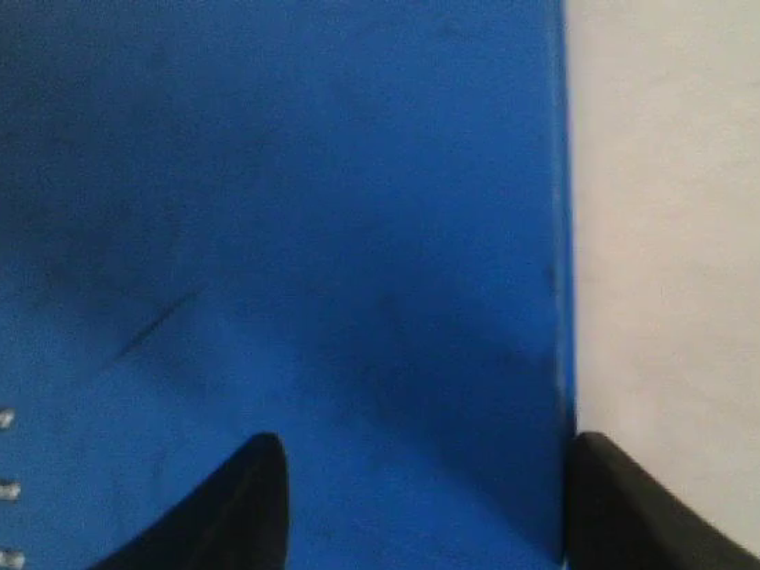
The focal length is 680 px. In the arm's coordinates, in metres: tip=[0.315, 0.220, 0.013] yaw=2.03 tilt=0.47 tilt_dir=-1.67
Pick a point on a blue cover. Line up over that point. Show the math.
Blue cover: at (282, 214)
Spot straight below the gripper: (453, 455)
Gap right in the image ≈ -0.039 m
Gap up in the image ≈ 0.047 m
Image right, in the arm's axes = (cos(yaw), sin(yaw)) = (cos(2.03), sin(2.03)) = (-0.443, 0.896)
Image up, in the arm's axes = (-sin(yaw), cos(yaw)) = (-0.896, -0.443)
Move = gap right × image right + gap up × image up = -0.039 × (-0.443, 0.896) + 0.047 × (-0.896, -0.443) = (-0.025, -0.056) m
Target = tip + move = (0.315, 0.220) + (-0.025, -0.056) = (0.290, 0.164) m
Distance to move = √((-0.025)² + (-0.056)²) = 0.061 m
Lined up before moving (within 0.02 m)? 0.061 ≥ 0.02, so no
